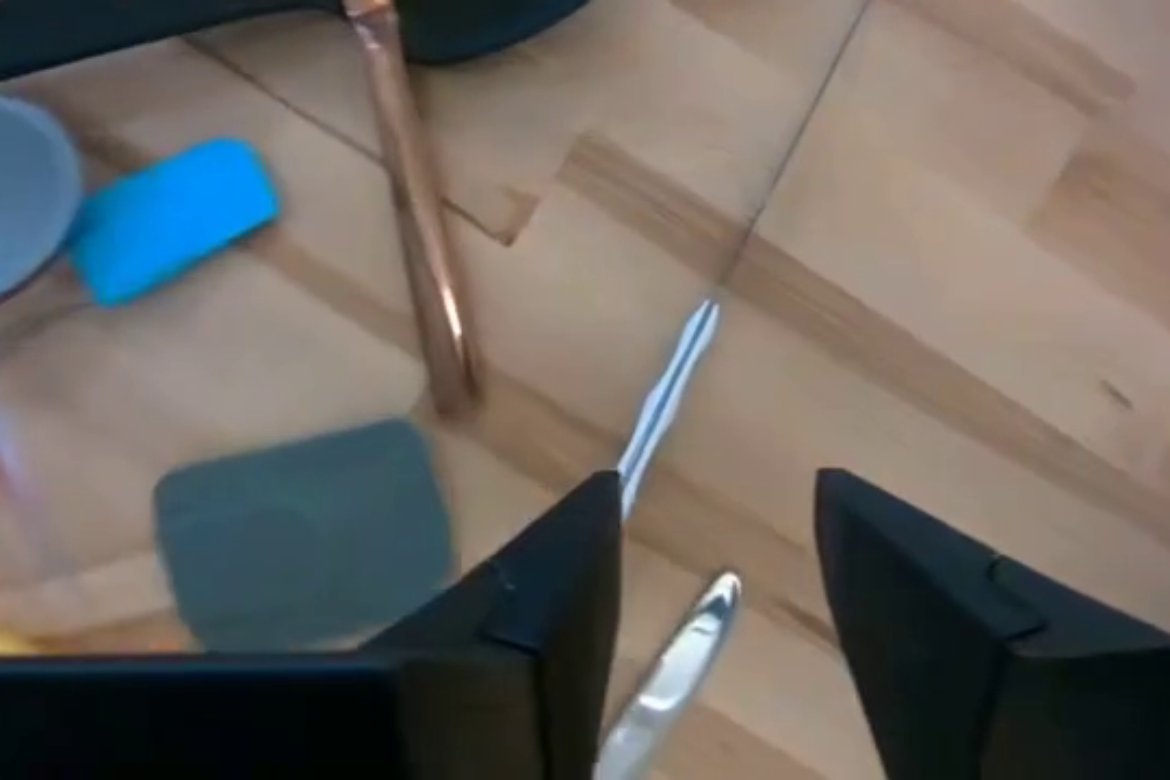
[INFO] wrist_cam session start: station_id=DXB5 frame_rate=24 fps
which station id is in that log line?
DXB5
Need depth of the grey scraper near (x=302, y=531) from the camera. (Unit: centimetres) Format: JSON
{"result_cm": 21}
please estimate depth for the thin silver utensil near (x=666, y=412)
(Unit: centimetres) Format: JSON
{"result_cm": 21}
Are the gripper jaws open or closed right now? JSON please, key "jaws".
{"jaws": "open"}
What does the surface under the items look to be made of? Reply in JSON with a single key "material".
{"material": "wood"}
Would you mind estimating how wide the blue scraper near (x=172, y=217) is, in centimetres? Format: JSON
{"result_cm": 3}
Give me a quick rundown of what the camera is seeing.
Black gripper jaws reach in from the bottom over a light wooden surface. Scattered around are a copper-coloured rod or handle, a bright blue flat piece, a grey-green rounded flat piece, a shiny silver handle-like piece and a thin white and blue one. Parts of a black object and a round grey object show at the edges.
